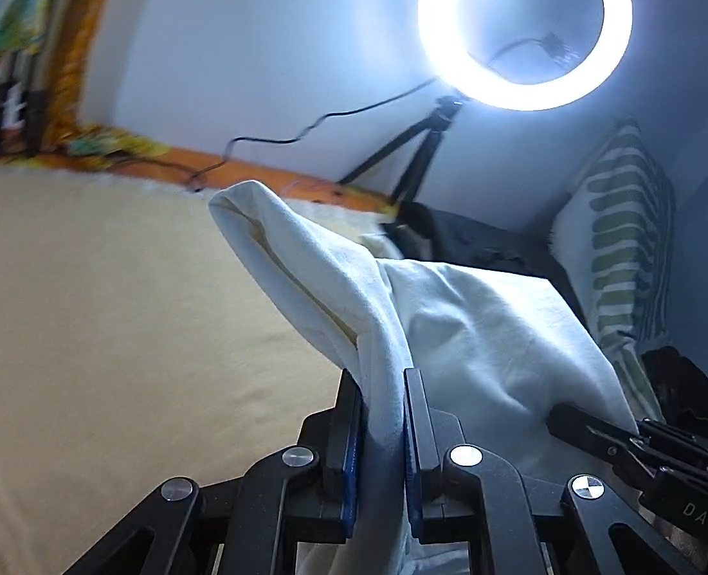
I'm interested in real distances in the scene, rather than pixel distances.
Prompt: What is the direct line distance between the spot at [649, 100] and the spot at [611, 423]? Round it.
Response: It comes to 32 in.

Prompt: What is the direct line distance between the spot at [453, 538] and the spot at [260, 253]? Round it.
Response: It comes to 4 in.

Prompt: What is the direct line distance between the spot at [177, 471] and the spot at [331, 330]? Round it.
Response: It comes to 6 in.

Prompt: Is the separation between the spot at [260, 253] and the camera under 7.9 in? (yes/no)
Response: yes

Prompt: Depth of the spot at [611, 423] from the viewer? Round it.
Response: I'd estimate 7 in.

Prompt: distance from camera to the spot at [649, 100]? Round it.
Response: Somewhere near 23 in.

